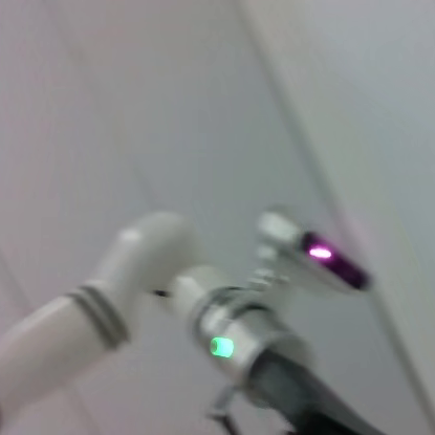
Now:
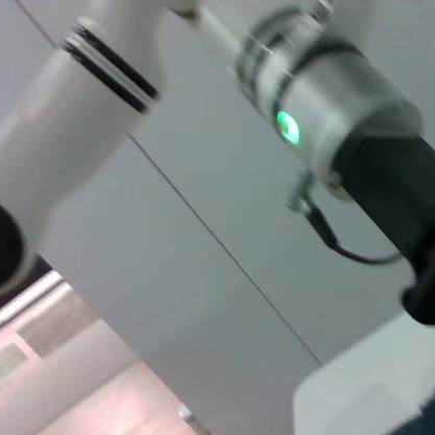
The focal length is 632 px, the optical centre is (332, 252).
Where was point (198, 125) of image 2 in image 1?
hidden
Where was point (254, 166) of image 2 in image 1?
[150, 366]
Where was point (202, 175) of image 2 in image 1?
[97, 368]
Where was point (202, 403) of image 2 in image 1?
out of view
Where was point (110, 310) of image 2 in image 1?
out of view
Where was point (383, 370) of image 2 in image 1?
out of view
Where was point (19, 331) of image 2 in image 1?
out of view
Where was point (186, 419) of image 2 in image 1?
out of view
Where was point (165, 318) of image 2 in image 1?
out of view
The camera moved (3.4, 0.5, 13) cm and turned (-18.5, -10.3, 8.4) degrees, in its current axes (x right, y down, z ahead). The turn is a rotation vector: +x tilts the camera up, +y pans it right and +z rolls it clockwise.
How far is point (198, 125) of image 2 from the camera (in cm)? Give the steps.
In image 1: hidden, so can't triangulate
Depth by eye ≈ 135.8 cm
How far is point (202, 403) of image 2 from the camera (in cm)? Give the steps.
In image 1: out of view, so can't triangulate
Depth by eye ≈ 165.9 cm
